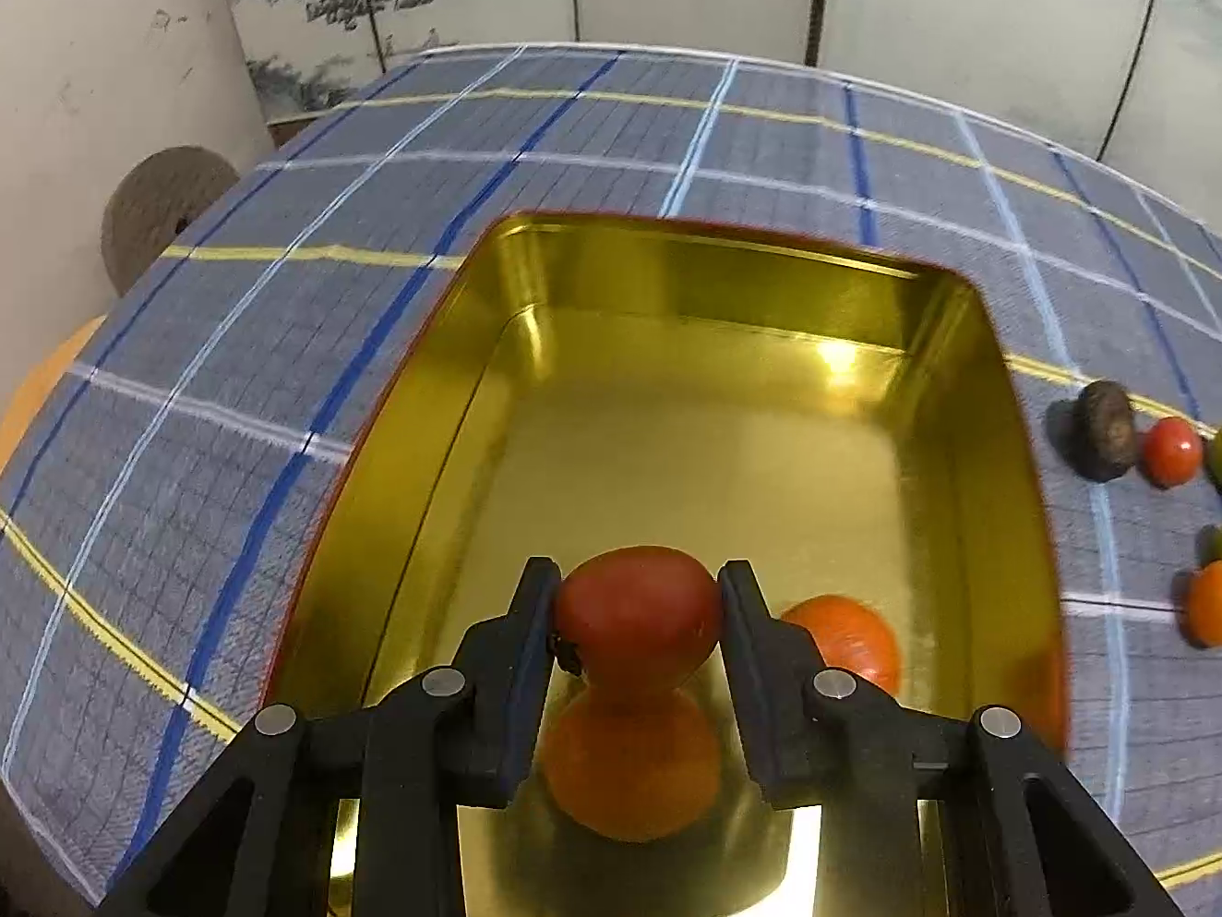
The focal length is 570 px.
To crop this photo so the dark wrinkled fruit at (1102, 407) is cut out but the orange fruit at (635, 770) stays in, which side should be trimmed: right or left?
Right
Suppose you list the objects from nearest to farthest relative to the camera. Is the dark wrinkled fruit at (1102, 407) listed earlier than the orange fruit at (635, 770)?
No
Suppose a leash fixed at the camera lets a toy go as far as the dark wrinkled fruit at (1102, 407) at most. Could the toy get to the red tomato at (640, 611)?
Yes
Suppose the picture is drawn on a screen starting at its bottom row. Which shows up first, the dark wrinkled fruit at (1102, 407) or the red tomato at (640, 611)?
The red tomato
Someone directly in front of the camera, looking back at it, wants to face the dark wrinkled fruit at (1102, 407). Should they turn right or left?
Left
